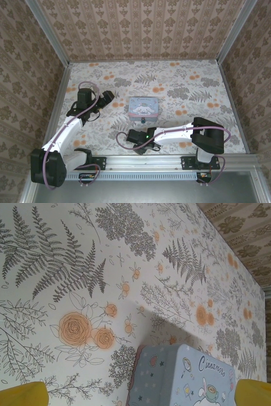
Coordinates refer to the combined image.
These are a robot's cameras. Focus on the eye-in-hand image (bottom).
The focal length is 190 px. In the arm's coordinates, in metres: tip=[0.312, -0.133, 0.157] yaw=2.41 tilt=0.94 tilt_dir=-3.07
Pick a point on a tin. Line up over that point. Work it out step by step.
Tin: at (184, 397)
Where the gripper would land: (47, 371)
Error right in the picture ≈ 0.135 m
Error up in the picture ≈ -0.036 m
Picture right, in the arm's axes = (cos(yaw), sin(yaw)) = (cos(2.41), sin(2.41)) = (-0.744, 0.668)
Picture up, in the arm's axes = (-sin(yaw), cos(yaw)) = (-0.668, -0.744)
Move = error right × picture right + error up × picture up = 0.135 × (-0.744, 0.668) + (-0.036) × (-0.668, -0.744) = (-0.076, 0.117) m
New position = tip + move = (0.312, -0.133) + (-0.076, 0.117) = (0.236, -0.016) m
Length of the move = √((-0.076)² + 0.117²) = 0.140 m
Lined up to begin with (within 0.02 m)? 0.140 ≥ 0.02, so no
